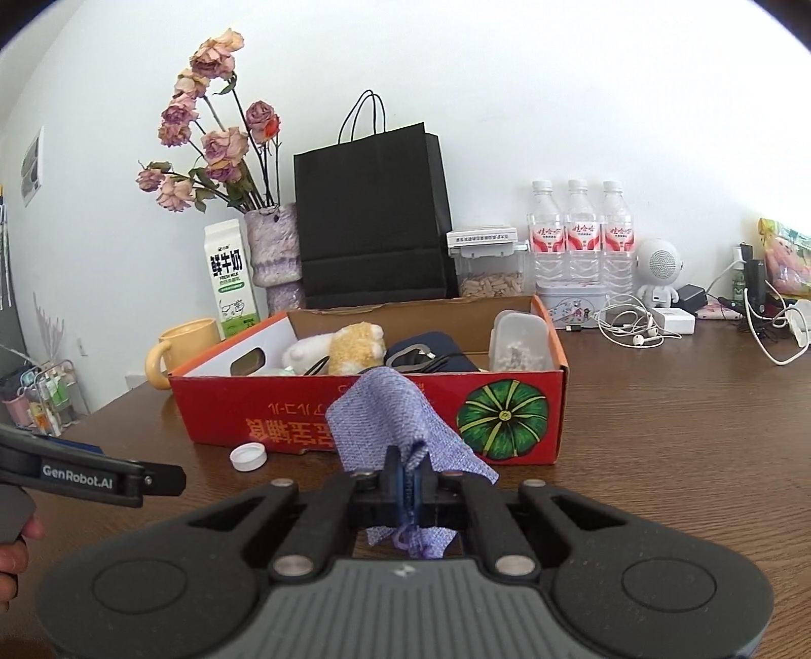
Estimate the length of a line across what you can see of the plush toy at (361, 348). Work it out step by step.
Actual size ≈ 5.8 cm
Edges: (329, 348), (384, 348)
Size in pixels = 384 - 329 = 55 px
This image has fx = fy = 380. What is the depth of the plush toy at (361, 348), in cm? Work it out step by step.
Distance = focal length * actual size / size in pixels = 380 * 5.8 / 55 = 40.1 cm
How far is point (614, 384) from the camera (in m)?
0.337
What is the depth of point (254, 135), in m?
0.498
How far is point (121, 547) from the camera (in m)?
0.049
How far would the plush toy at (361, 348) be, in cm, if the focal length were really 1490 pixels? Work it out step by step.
Distance = focal length * actual size / size in pixels = 1490 * 5.8 / 55 = 157.1 cm
